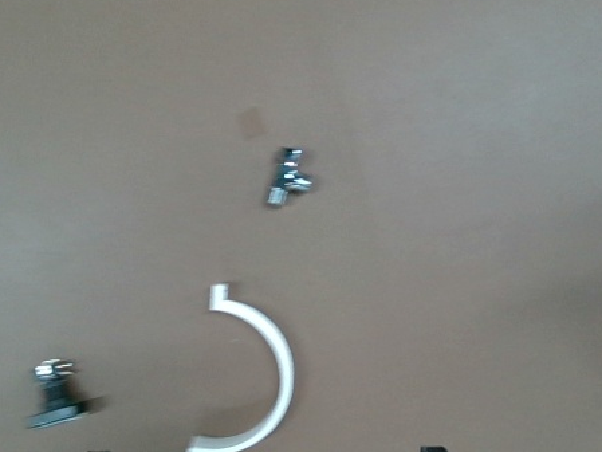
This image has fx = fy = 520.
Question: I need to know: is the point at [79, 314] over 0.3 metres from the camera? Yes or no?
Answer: yes

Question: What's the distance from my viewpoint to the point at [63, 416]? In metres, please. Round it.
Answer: 0.51 metres

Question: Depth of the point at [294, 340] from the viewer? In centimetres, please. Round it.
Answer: 54 centimetres

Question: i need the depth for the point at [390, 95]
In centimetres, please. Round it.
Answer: 54 centimetres

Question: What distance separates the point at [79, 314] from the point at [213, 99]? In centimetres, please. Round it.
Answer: 26 centimetres

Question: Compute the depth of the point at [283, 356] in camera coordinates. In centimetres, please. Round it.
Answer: 53 centimetres

